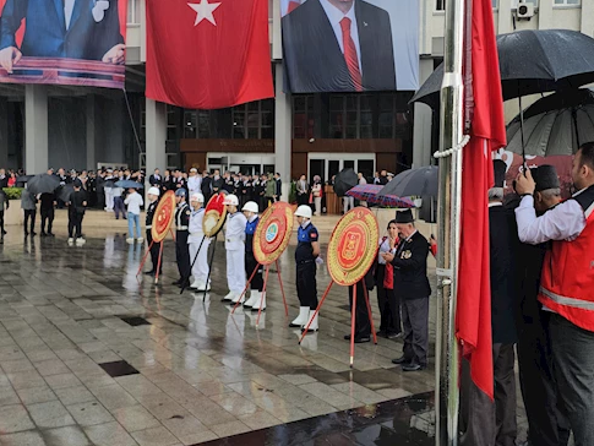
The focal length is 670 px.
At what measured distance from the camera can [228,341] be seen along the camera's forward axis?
936cm

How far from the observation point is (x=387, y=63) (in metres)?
27.0

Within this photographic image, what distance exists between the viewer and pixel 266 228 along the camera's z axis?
11.1 m

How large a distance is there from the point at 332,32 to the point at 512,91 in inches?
825

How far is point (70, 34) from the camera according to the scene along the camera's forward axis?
1207 inches

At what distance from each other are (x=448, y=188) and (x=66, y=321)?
866cm

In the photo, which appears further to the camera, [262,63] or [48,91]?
[48,91]

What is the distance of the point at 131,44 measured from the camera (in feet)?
109

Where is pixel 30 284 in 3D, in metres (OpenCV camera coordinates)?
(-5.48, 1.26, 13.85)

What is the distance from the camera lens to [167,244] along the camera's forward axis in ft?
72.8

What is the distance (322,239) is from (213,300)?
11180 millimetres

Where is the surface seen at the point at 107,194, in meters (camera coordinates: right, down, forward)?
(-8.31, -1.27, 29.35)

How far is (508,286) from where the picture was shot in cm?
475

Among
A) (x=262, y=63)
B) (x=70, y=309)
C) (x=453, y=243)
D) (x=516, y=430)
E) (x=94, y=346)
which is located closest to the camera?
(x=453, y=243)

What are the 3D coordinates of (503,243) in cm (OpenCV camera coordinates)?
(148, 14, 473)

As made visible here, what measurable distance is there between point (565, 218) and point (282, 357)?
498 centimetres

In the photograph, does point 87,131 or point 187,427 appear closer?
point 187,427

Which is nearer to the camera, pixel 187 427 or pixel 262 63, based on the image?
pixel 187 427

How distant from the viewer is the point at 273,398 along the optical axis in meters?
6.86

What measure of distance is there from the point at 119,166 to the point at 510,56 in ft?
130

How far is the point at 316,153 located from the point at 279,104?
221 inches

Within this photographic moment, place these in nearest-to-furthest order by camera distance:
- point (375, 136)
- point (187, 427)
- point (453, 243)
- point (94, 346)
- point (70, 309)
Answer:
point (453, 243), point (187, 427), point (94, 346), point (70, 309), point (375, 136)

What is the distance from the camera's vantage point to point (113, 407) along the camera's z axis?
6.61 meters
